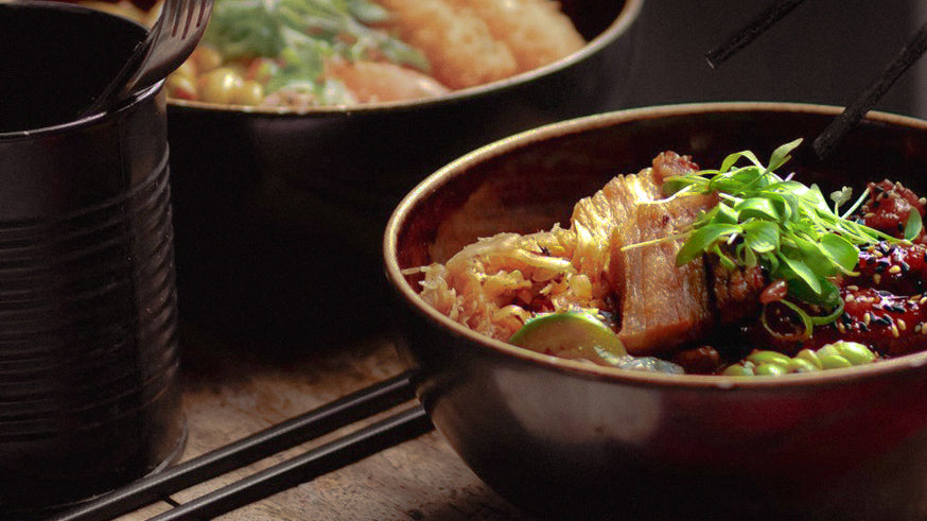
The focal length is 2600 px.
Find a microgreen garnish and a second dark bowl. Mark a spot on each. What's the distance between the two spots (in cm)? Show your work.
Microgreen garnish: at (776, 230), depth ≈ 68.6 cm
Second dark bowl: at (344, 159), depth ≈ 80.8 cm
Difference across the image ≈ 13.0 cm
Depth difference = 80.8 − 68.6 = 12.2 cm
Straight-line distance = √(difference across the image² + depth difference²) = √(13.0² + 12.2²) = 17.8 cm
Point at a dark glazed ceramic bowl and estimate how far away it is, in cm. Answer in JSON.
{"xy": [727, 422], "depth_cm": 62.6}
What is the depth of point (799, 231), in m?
0.689
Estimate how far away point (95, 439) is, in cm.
72.9
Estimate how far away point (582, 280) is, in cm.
70.7
